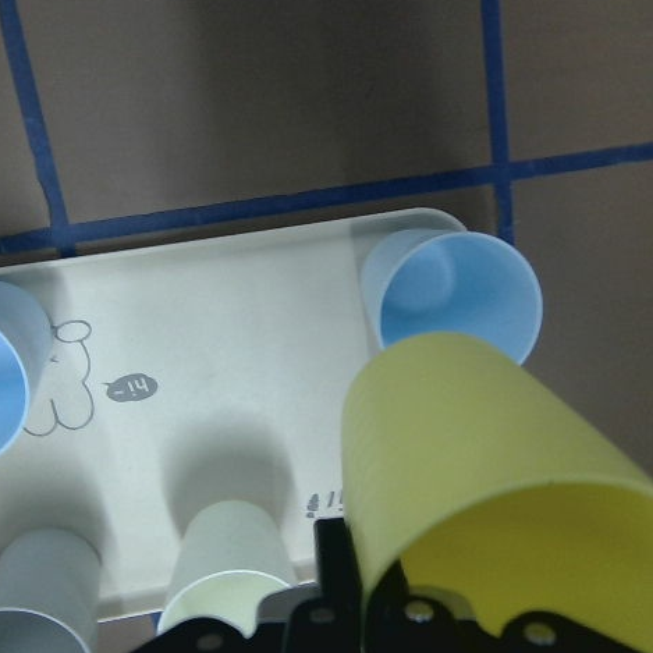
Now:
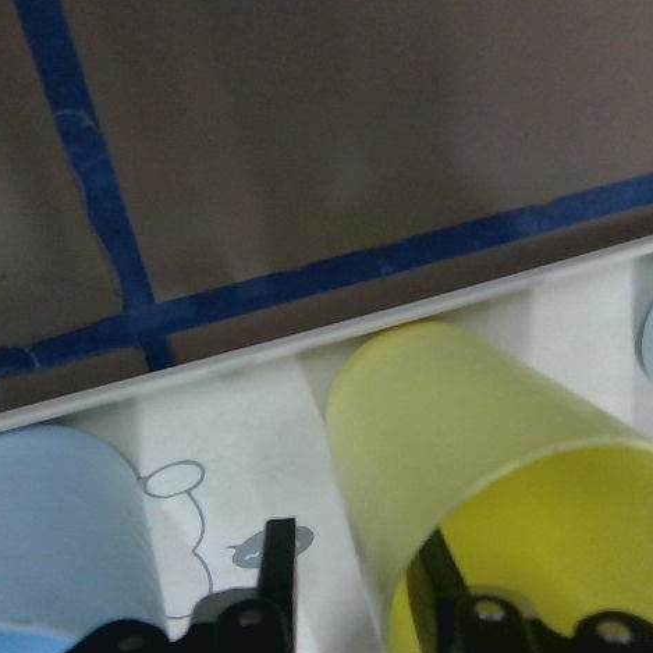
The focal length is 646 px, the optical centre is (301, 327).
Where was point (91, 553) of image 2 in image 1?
[0, 311]
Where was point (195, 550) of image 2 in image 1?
[84, 382]
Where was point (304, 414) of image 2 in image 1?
[151, 301]
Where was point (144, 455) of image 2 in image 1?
[56, 312]
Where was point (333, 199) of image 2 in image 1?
[169, 176]
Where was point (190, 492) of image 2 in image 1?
[82, 341]
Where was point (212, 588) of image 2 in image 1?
[93, 410]
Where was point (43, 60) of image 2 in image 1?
[21, 92]
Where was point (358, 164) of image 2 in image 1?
[183, 158]
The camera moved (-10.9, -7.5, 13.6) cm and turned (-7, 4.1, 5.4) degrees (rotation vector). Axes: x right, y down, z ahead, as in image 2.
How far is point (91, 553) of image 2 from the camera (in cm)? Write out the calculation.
In image 1: (0, 311)
Lens distortion: small
With the camera's turn undone = (0, 311) rotated by (7, -4.1, -5.4) degrees = (-65, 262)
Shift in y = 262 − 553 = -291 px
Pixels from centre = 262 − 327 = -65 px
Depth = (focal length × move down − pixels from centre × move ahead) ÷ shift = (646 × (-7.5) − (-65) × 13.6) ÷ (-291) = (-4845 − (-884)) ÷ (-291) = -3961 ÷ (-291) = 13.6 cm
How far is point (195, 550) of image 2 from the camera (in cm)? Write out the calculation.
In image 1: (84, 382)
Lens distortion: small
With the camera's turn undone = (84, 382) rotated by (7, -4.1, -5.4) degrees = (35, 326)
Shift in y = 326 − 550 = -224 px
Pixels from centre = 326 − 327 = -1 px
Depth = (focal length × move down − pixels from centre × move ahead) ÷ shift = (646 × (-7.5) − (-1) × 13.6) ÷ (-224) = (-4845 − (-13.6)) ÷ (-224) = -4831.4 ÷ (-224) = 21.6 cm
